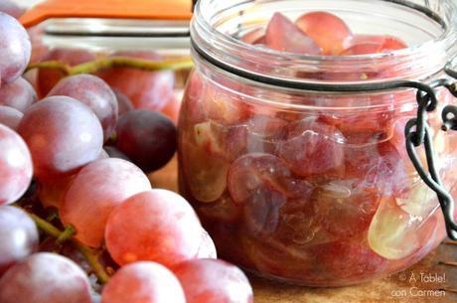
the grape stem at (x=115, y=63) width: 3 mm
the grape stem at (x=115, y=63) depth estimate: 328 mm
